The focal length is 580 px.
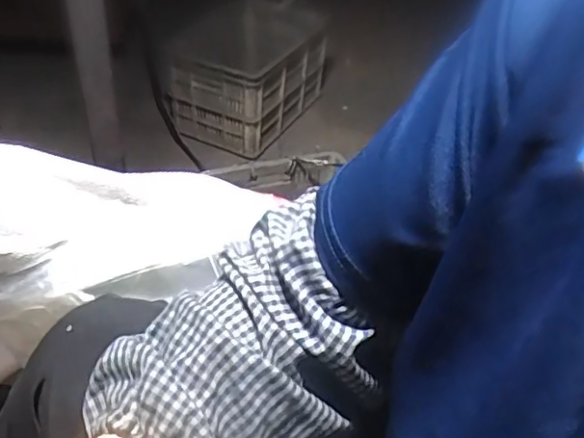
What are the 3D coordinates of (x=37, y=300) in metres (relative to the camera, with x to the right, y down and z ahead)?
(-0.239, 0.077, 0.524)

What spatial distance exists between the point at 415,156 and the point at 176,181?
38.9 centimetres

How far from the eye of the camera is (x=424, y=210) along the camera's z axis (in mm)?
260

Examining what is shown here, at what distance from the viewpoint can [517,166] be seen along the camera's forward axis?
0.221 m

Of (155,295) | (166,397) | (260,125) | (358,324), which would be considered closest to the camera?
(166,397)

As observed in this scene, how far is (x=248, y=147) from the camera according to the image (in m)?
1.480

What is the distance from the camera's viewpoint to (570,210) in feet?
0.700

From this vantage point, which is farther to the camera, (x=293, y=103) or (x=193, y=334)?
(x=293, y=103)

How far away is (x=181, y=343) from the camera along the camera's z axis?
0.975 feet

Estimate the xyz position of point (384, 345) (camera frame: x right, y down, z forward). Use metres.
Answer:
(0.050, 0.069, 0.318)

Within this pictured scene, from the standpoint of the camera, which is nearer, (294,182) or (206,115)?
(294,182)

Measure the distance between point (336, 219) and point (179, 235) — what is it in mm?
348

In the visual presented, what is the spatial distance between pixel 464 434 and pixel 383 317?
0.085m

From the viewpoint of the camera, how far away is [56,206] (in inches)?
21.66

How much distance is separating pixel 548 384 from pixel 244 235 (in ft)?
1.539

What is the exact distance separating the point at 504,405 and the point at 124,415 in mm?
171

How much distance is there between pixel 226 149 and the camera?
5.038 feet

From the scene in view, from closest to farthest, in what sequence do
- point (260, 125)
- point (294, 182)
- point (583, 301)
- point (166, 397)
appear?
point (583, 301) < point (166, 397) < point (294, 182) < point (260, 125)

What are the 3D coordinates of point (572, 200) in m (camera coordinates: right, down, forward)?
(0.099, -0.006, 0.213)

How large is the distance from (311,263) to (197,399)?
0.300 feet

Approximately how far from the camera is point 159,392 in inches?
10.61

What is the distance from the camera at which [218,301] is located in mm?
323

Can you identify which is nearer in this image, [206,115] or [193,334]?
[193,334]
